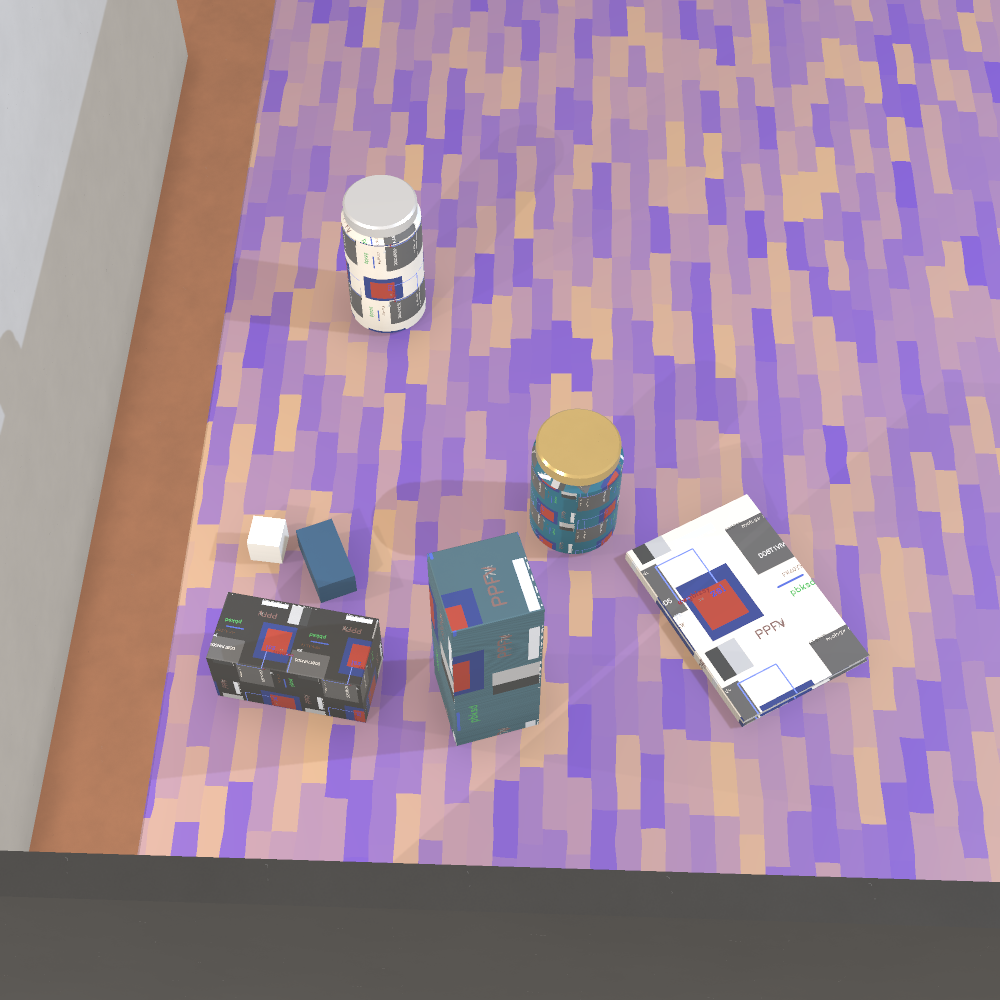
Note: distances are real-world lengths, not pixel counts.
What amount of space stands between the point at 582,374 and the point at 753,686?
366 millimetres

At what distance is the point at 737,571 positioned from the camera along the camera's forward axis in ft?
4.69

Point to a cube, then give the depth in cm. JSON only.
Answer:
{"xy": [268, 539], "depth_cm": 142.5}

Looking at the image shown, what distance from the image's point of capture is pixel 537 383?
155.7cm

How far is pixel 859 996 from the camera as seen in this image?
758 millimetres

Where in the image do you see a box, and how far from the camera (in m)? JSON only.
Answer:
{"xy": [296, 656], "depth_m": 1.316}

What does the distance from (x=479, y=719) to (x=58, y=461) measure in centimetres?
90.1

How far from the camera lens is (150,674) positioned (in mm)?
2061

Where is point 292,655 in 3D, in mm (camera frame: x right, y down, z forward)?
(-169, 127, 1316)

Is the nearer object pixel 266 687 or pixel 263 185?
pixel 266 687

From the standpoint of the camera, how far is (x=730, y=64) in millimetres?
1801

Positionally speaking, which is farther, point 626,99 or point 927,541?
point 626,99

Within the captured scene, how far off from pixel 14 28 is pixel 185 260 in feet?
2.21

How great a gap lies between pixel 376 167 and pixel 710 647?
0.66 metres

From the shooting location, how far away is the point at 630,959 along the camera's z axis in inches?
28.43

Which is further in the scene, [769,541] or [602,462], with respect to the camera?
[769,541]

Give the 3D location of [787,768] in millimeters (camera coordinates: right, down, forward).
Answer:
(238, 223, 1339)

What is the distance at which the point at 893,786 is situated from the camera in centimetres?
133.1

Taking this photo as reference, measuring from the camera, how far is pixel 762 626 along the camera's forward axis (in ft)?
4.59
